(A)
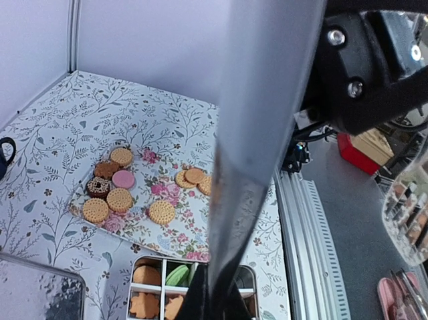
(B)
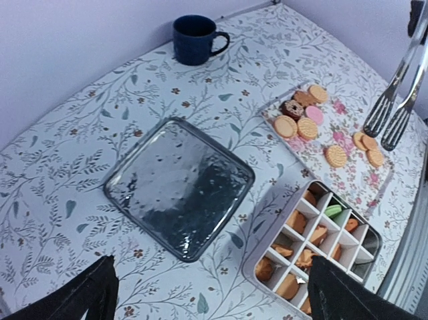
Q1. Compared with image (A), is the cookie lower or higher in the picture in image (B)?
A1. higher

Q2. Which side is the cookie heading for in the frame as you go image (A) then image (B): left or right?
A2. right

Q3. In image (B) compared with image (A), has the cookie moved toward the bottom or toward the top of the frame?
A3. toward the top

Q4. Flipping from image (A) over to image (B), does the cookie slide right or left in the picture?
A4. right

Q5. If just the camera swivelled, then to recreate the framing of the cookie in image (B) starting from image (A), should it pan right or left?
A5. left

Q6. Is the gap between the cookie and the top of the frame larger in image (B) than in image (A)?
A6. no

